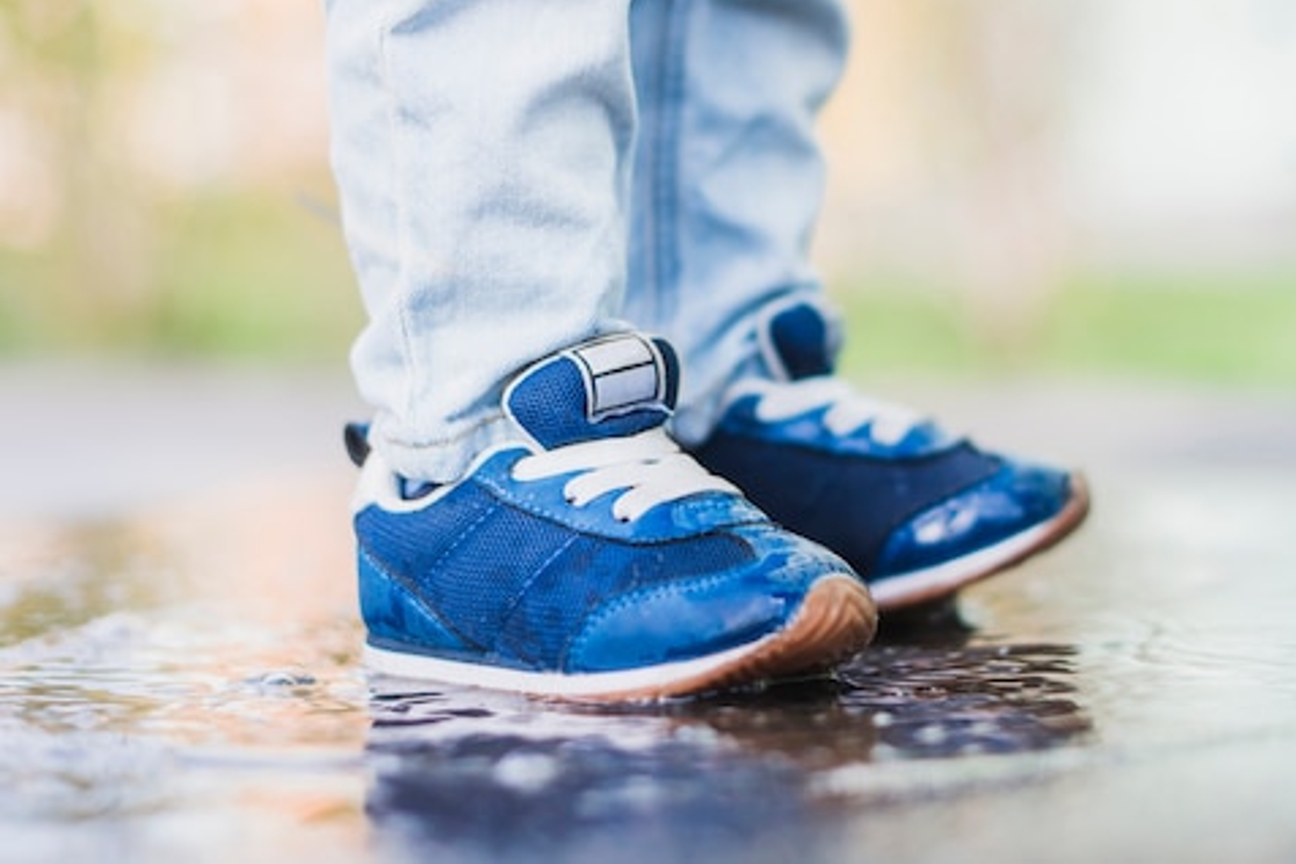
distance camera the shoe tongue near (x=596, y=389)
Use metres. Format: JSON
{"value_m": 0.932}
distance camera the point at (x=993, y=552)
Use metres. Format: JSON
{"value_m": 1.044}
distance camera the shoe sole near (x=729, y=669)
Use metres. Format: JSON
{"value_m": 0.880}
distance camera the blue sneaker near (x=596, y=552)
Use metres. Format: JSON
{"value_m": 0.907}
distance camera the white midsole near (x=555, y=680)
Use metres. Format: JSON
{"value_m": 0.900}
